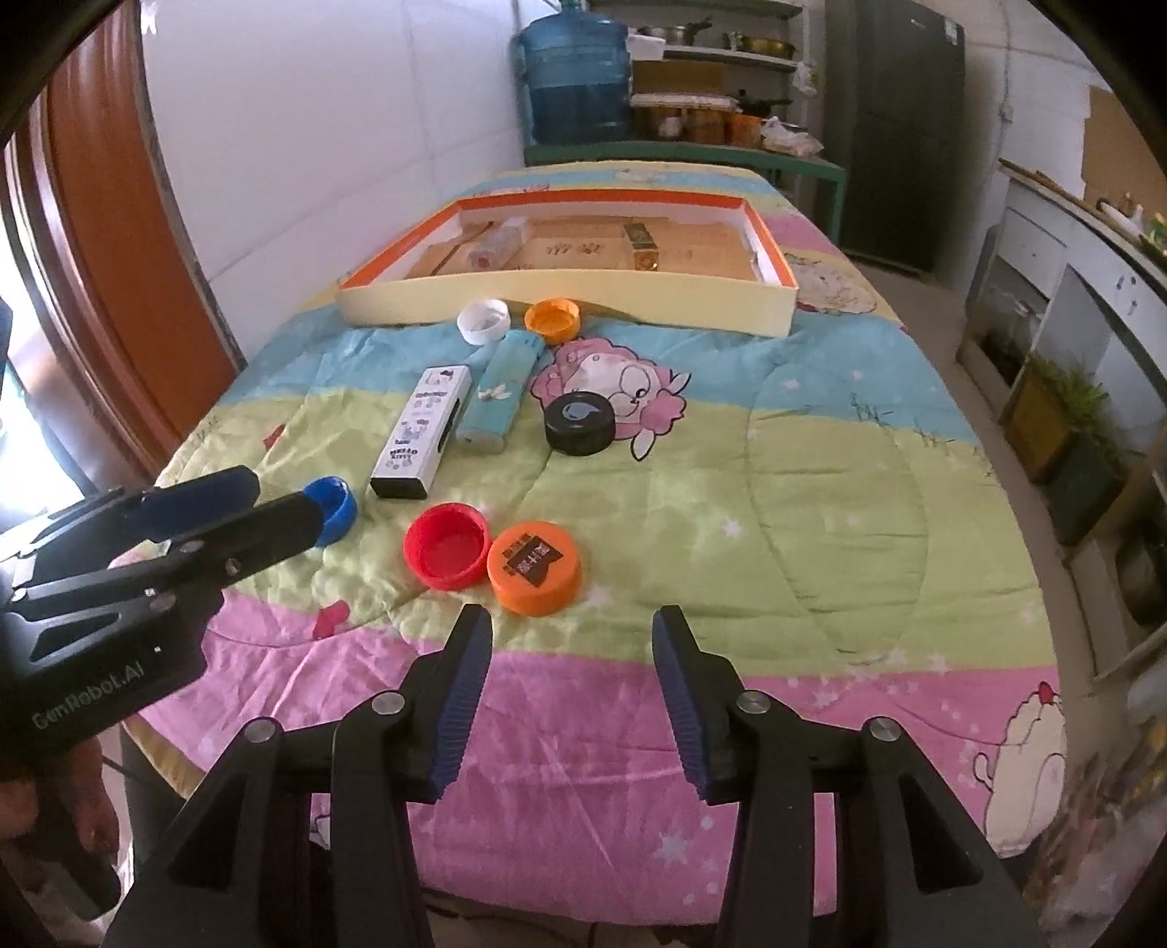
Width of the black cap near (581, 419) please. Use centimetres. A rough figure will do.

3 centimetres

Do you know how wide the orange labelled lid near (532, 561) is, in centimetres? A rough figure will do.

3 centimetres

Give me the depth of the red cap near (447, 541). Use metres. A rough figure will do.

0.16 metres

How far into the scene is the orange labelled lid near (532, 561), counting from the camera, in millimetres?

140 millimetres

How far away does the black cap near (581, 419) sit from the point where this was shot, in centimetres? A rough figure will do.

18 centimetres

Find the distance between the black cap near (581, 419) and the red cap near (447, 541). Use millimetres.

72 millimetres

